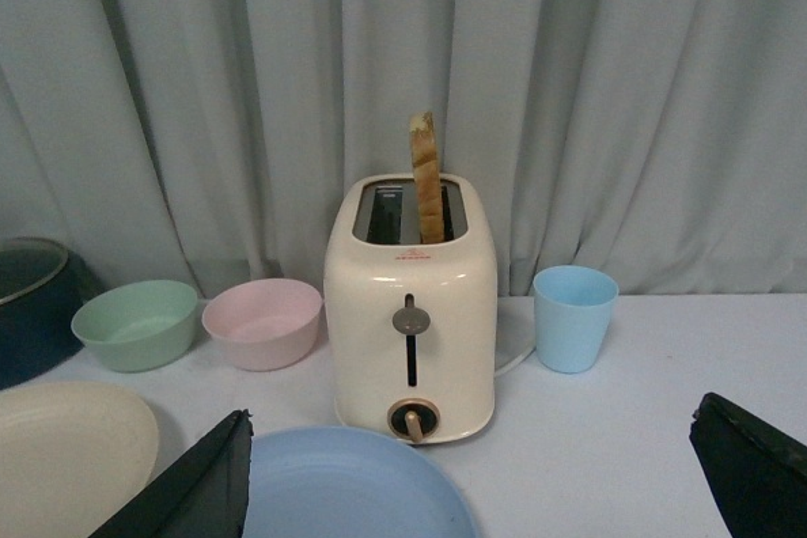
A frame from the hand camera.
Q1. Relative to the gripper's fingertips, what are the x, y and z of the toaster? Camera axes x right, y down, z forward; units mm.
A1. [-5, -13, 258]

